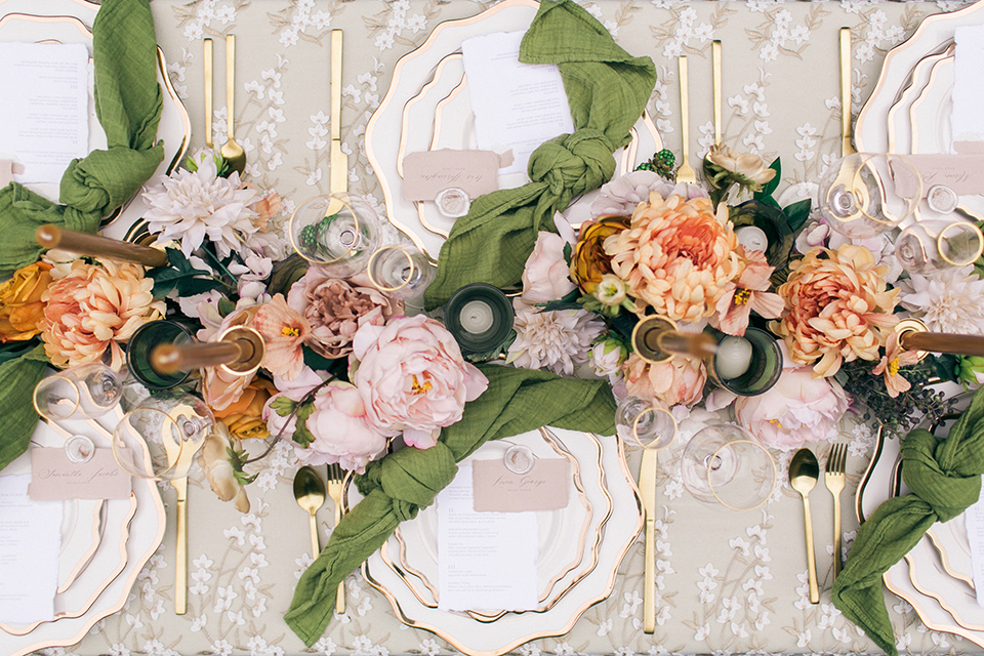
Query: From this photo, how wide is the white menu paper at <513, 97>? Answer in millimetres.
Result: I'd estimate 111 mm.
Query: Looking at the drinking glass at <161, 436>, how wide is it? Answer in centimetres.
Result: 9 cm
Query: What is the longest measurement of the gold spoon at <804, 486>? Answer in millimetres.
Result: That's around 180 mm.
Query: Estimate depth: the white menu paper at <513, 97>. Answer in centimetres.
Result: Close to 85 cm.
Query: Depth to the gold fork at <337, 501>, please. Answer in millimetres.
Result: Roughly 849 mm from the viewpoint.
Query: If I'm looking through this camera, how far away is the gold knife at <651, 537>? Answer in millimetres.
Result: Approximately 846 mm.
